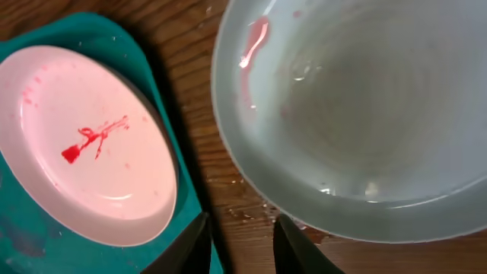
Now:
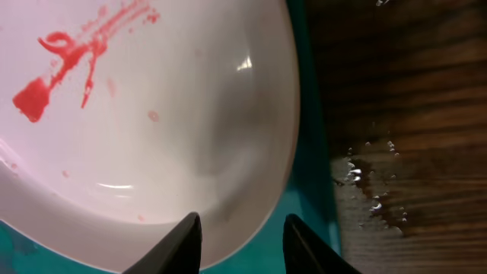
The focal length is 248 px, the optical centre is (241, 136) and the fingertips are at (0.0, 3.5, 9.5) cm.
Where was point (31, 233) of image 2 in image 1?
[64, 221]
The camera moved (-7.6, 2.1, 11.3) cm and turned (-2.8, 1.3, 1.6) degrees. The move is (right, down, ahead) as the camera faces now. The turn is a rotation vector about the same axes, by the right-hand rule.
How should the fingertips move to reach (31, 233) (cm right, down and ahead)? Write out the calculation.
In image 1: (64, 221)
Lens distortion: too large to triangulate
Depth by eye ~ 15.6 cm
Right of the camera ~ -13.4 cm
Down from the camera ~ 6.2 cm
From the fingertips = (right, down, depth) - fingertips = (-13.4, 6.2, 15.6) - (0.0, 3.5, 9.5) = (-13.4, 2.7, 6.1) cm
If I closed now, would that point be between the fingertips? no
